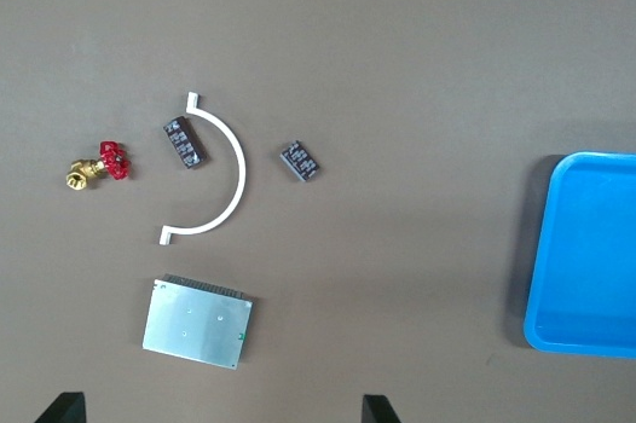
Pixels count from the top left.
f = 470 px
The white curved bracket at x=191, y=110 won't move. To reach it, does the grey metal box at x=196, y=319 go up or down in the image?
up
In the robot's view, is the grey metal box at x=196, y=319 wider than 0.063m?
yes
